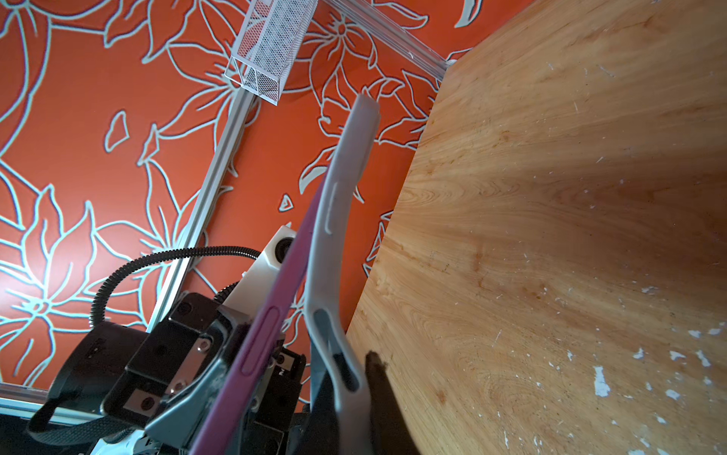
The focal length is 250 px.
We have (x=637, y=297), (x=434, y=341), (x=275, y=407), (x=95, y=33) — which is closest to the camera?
(x=275, y=407)

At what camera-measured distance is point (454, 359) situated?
0.32 m

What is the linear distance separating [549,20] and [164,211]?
786mm

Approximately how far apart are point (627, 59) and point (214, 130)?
680 millimetres

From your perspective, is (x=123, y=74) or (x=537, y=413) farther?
(x=123, y=74)

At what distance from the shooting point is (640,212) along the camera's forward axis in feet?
0.69

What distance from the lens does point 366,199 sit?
69.5 cm

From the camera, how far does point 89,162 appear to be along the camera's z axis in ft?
1.71

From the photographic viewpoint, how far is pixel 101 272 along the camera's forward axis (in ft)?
1.78

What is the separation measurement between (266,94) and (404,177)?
39.6 centimetres

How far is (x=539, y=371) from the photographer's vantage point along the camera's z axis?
23.5 cm

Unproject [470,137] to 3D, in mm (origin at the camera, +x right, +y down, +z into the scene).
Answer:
(210, -141, 464)

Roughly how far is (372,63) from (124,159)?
61.0 centimetres

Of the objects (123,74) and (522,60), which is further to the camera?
(123,74)

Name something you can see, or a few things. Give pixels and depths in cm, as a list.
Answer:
- phone [275, 307]: 10.2 cm

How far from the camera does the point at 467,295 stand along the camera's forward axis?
0.34 metres

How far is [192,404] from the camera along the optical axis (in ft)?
0.37

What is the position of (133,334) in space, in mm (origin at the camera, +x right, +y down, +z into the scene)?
(-177, 86, 203)
